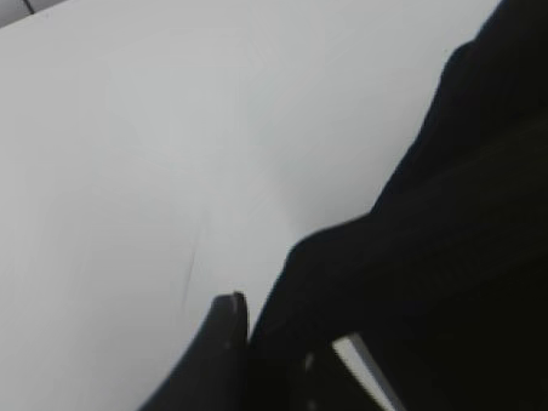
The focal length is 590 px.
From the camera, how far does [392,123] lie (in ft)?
1.067

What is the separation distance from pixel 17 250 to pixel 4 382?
6.8 centimetres

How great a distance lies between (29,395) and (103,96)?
0.175 metres

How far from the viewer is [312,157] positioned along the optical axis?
1.039ft

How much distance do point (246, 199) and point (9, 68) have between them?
0.627 feet

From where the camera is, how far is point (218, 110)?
1.113 ft

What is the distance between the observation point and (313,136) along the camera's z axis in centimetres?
32.3

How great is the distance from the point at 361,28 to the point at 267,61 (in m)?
0.062

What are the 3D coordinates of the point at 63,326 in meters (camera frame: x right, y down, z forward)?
(-0.099, 0.057, 0.281)

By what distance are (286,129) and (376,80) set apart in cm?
6.1

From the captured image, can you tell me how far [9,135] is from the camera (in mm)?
347

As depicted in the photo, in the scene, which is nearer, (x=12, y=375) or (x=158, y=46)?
(x=12, y=375)

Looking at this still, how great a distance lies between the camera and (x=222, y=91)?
1.137ft

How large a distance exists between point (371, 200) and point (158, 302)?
116 millimetres

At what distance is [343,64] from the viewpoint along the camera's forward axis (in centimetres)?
34.9

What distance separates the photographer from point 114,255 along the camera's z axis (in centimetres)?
29.8

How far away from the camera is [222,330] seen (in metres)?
0.102

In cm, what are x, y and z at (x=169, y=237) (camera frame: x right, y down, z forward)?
(-5.3, 1.6, 30.0)

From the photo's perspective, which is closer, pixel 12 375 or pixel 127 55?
pixel 12 375

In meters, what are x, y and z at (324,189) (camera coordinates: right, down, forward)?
(0.026, -0.008, 0.305)
